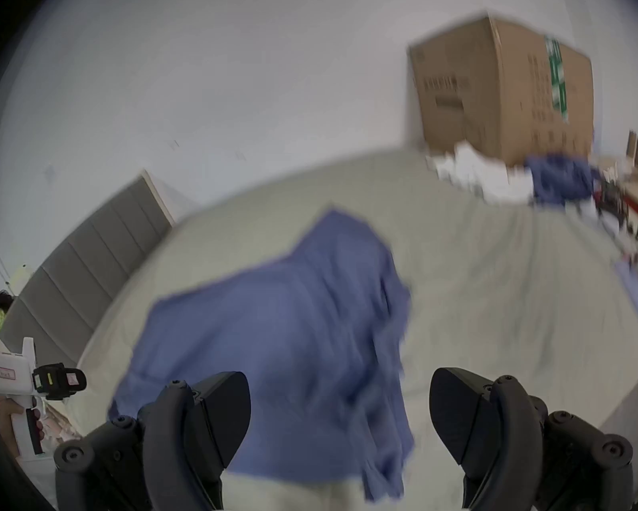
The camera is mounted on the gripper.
Point (212, 88) is how far from the camera? Measure in mm.
Around 843 mm.
Camera distance of point (382, 352)? Measure in mm.
Around 261 mm.
Could you check if point (328, 126) is closer to the camera than 2000 mm? Write 1 for yes and 0 for no.
1
